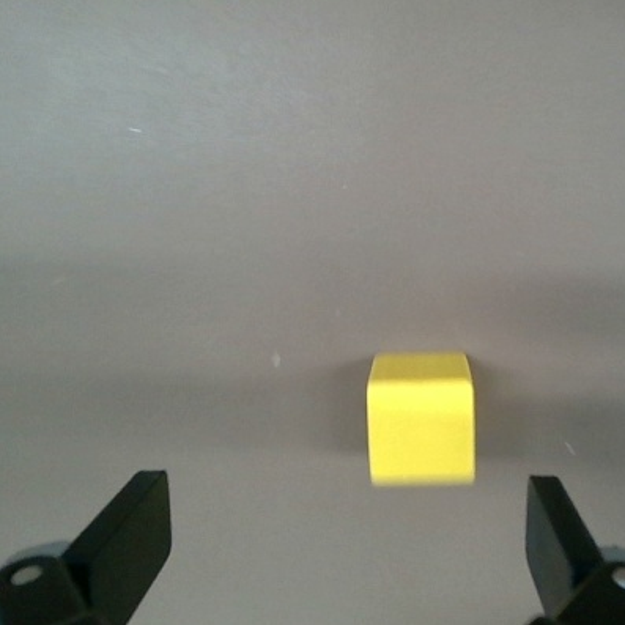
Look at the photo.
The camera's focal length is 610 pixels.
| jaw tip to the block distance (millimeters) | 115 |
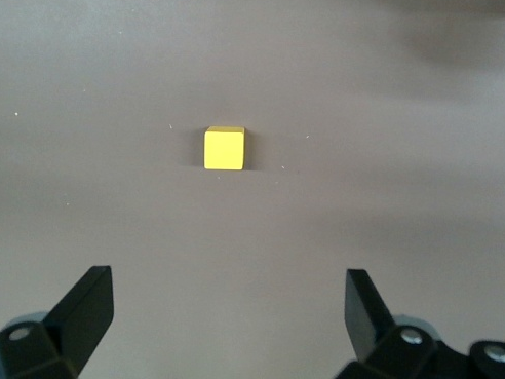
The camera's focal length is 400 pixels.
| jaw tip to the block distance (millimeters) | 342 |
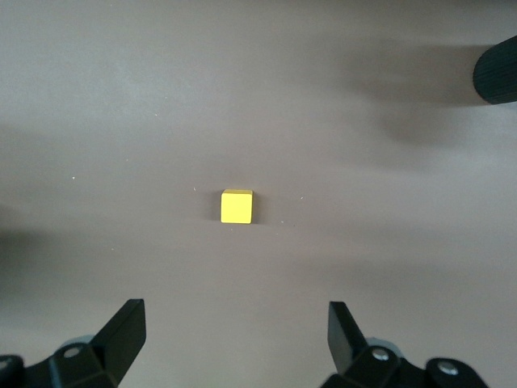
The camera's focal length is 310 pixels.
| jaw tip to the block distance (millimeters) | 344 |
